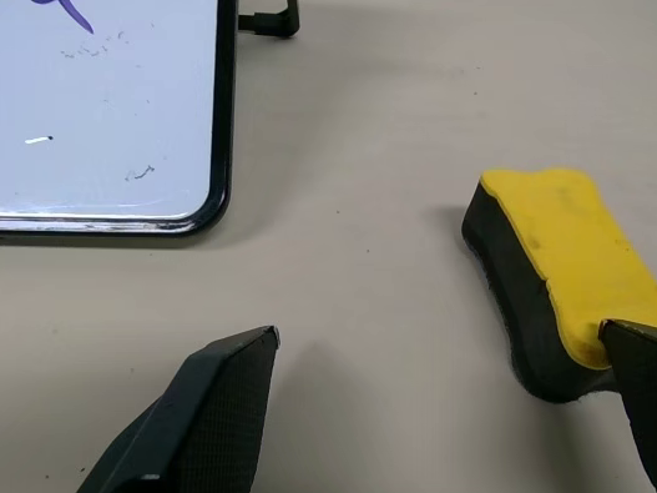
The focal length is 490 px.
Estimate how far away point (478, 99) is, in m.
0.208
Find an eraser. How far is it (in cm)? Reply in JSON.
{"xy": [562, 268], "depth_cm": 11.4}
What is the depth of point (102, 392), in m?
0.105
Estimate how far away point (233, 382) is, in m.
0.077
